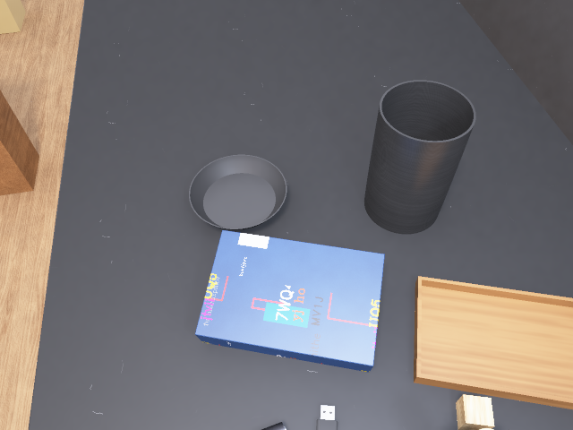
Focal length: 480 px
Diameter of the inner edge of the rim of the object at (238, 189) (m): 0.106
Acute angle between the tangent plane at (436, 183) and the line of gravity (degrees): 0
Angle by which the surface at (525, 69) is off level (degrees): 90
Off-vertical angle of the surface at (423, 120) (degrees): 0
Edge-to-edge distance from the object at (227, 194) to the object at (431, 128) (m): 0.087
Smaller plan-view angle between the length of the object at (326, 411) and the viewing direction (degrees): 7
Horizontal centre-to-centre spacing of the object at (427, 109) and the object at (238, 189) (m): 0.184
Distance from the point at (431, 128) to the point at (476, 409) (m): 0.273
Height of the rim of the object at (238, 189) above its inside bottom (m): 0.018
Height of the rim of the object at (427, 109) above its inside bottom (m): 0.132
